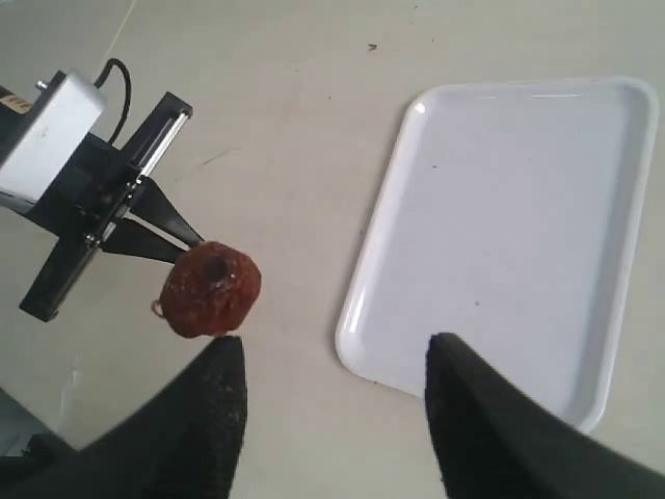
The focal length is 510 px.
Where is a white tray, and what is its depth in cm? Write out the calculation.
Pixel: (502, 234)
Edge pixels: (376, 205), (632, 260)
Apparent size = sqrt((632 - 376)^2 + (260 - 205)^2) = 262 px
True size ≈ 19.7 cm
Distance = focal length * true size / apparent size = 510 * 19.7 / 262 = 38.3 cm
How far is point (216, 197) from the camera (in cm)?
57.9
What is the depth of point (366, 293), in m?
0.43
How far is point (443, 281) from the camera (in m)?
0.40
